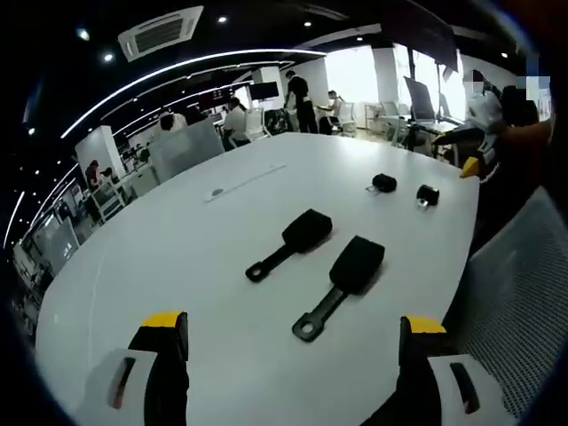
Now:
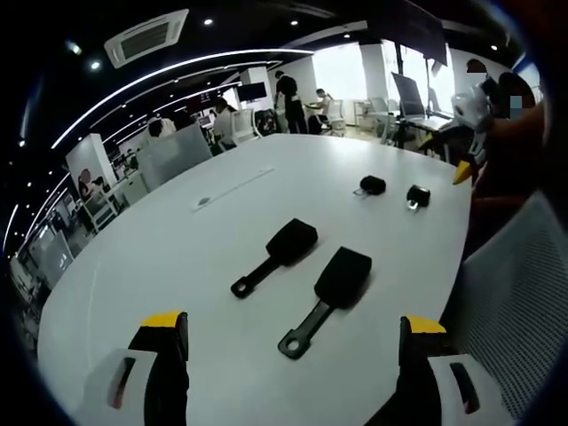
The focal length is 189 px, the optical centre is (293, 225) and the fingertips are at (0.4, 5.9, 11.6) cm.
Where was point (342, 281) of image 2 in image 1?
[356, 268]
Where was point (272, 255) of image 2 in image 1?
[287, 242]
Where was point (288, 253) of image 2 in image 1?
[304, 241]
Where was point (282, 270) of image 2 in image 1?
[297, 256]
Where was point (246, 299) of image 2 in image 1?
[260, 283]
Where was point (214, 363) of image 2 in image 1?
[224, 346]
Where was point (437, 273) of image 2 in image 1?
[446, 267]
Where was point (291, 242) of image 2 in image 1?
[306, 231]
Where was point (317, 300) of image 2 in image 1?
[331, 285]
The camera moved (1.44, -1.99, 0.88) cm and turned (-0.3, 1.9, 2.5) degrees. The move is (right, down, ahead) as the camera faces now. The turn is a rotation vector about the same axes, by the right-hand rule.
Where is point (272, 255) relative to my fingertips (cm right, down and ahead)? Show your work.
Match in image 1: (287, 242)
Lens distortion: small
With the camera's turn undone = (287, 242) rotated by (0.3, -1.9, -2.5) degrees = (281, 241)
Parallax in y = 241 - 255 = -14 px
Pixels from centre = 241 - 225 = 16 px
Depth = (focal length * move down - pixels from centre * move ahead) / parallax = (189 * (-1.99) - 16 * 0.88) / (-14) = (-376.11 - 14.08) / (-14) = -390.19 / (-14) = 27.9 cm
Right of the camera ~ -3.3 cm
Down from the camera ~ 4.4 cm
From the fingertips = (right, down, depth) - fingertips = (-3.3, 4.4, 27.9) - (0.4, 5.9, 11.6) = (-3.7, -1.5, 16.3) cm
Is that point where the fingertips would close? no
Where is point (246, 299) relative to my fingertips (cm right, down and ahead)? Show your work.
Match in image 1: (260, 283)
Lens distortion: too large to triangulate
Estimated depth ~ 24.9 cm
Right of the camera ~ -6.8 cm
Down from the camera ~ 10.5 cm
From the fingertips = (right, down, depth) - fingertips = (-6.8, 10.5, 24.9) - (0.4, 5.9, 11.6) = (-7.2, 4.6, 13.3) cm
Is that point where the fingertips would close? no
